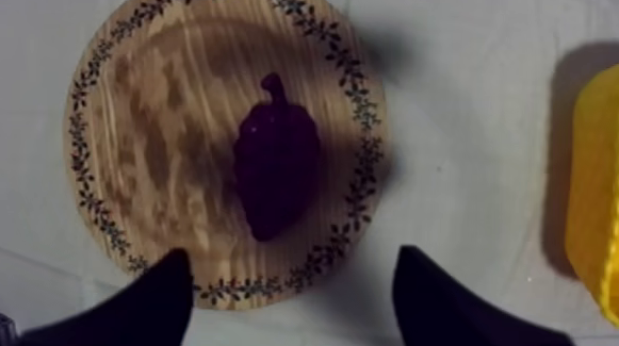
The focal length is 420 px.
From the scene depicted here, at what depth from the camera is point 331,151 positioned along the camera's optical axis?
332 millimetres

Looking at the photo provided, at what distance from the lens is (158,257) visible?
0.361 metres

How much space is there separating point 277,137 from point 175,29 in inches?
5.84

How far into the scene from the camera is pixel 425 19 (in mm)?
320

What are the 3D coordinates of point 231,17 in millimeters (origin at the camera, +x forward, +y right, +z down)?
(331, -66, -132)

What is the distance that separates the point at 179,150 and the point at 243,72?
0.290 feet

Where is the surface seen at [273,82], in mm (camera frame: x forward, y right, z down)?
(325, -29, -72)

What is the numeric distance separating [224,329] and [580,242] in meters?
0.324

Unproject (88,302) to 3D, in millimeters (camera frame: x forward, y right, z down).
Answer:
(384, -237, 140)

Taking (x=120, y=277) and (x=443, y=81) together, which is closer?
(x=443, y=81)

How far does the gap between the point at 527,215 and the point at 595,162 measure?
89 millimetres

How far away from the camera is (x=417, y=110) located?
0.329 m

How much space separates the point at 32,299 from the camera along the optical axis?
396 millimetres

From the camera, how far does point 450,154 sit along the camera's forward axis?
330 millimetres

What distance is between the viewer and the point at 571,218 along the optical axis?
0.304m

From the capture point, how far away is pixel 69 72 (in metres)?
0.357

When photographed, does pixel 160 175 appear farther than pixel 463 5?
Yes

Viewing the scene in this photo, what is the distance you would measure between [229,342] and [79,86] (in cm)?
28.6

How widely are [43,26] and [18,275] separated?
0.947 ft

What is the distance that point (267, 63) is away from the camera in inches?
13.12
